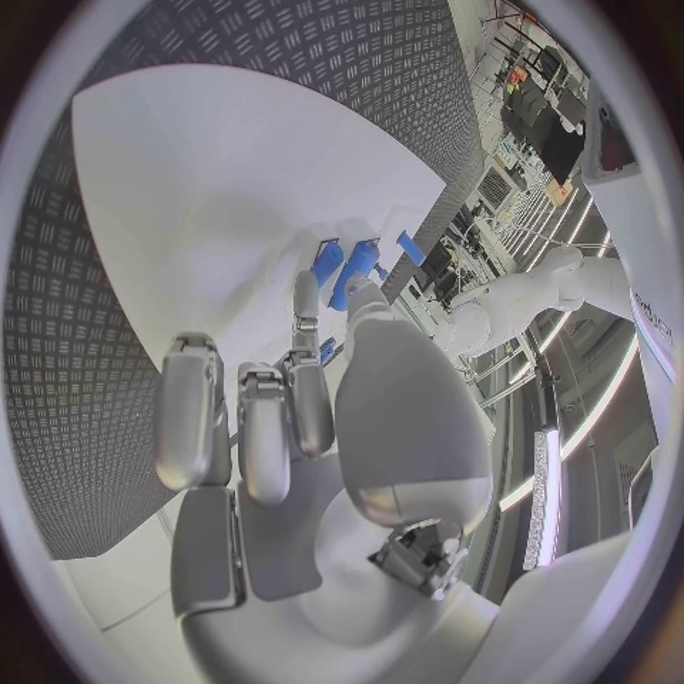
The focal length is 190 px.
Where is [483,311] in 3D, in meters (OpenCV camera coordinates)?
(0.291, -0.046, 0.308)

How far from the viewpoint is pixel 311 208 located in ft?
0.357

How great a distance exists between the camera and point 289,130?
64 mm

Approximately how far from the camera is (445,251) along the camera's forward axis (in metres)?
1.606

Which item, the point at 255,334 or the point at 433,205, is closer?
the point at 255,334

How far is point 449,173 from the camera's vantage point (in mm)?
231

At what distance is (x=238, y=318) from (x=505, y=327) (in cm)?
43.8

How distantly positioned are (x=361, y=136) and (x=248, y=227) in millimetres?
81

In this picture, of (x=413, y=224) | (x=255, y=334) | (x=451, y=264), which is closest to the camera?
(x=255, y=334)

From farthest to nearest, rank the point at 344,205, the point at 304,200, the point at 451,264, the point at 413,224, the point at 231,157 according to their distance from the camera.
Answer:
the point at 451,264
the point at 413,224
the point at 344,205
the point at 304,200
the point at 231,157

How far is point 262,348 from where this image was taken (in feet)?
0.603

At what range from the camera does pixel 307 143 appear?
7.4cm

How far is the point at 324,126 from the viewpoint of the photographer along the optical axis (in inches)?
2.86

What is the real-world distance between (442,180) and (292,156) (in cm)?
27.2

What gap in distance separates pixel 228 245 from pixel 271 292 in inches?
2.15

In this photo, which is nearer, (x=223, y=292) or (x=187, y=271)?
(x=187, y=271)

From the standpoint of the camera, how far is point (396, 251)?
0.955 feet

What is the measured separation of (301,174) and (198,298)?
0.250 ft

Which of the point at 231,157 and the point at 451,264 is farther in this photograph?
the point at 451,264

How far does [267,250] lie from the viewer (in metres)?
0.106

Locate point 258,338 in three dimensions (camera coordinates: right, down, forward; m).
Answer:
(-0.069, -0.002, 0.166)

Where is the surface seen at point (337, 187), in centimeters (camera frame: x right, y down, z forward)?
(0.1, -8.0, 11.0)

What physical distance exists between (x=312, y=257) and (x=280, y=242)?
27 mm
